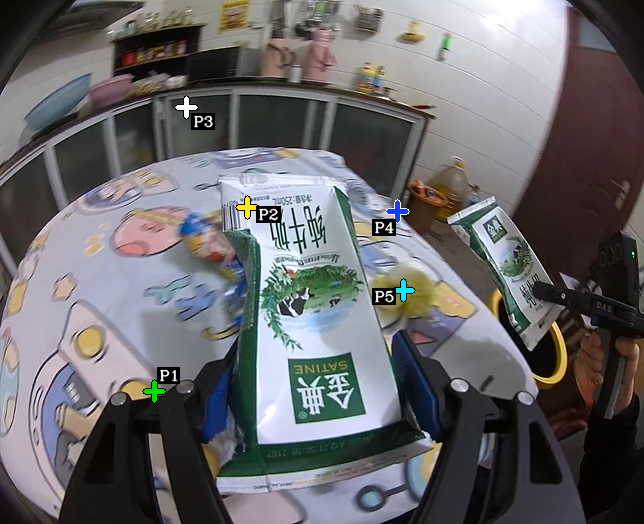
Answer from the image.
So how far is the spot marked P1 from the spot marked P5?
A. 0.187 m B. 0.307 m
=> B
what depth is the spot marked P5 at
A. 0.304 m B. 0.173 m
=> A
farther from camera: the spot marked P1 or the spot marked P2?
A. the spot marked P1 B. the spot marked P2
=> A
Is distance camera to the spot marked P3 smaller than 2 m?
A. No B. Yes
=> B
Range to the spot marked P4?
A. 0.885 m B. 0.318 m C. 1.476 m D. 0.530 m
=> C
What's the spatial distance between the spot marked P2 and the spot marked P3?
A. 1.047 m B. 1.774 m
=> B
